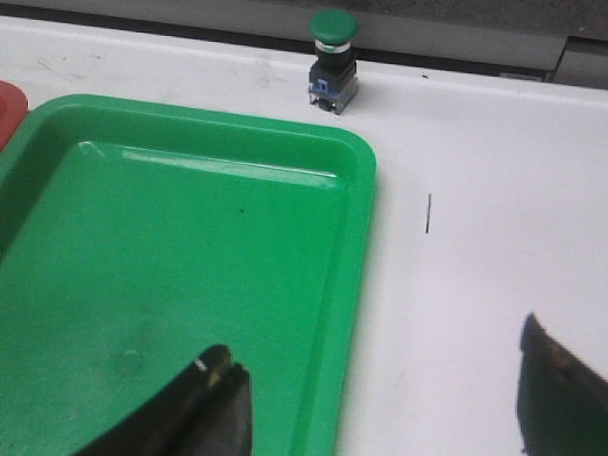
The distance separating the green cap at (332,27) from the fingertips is 37.3 cm.
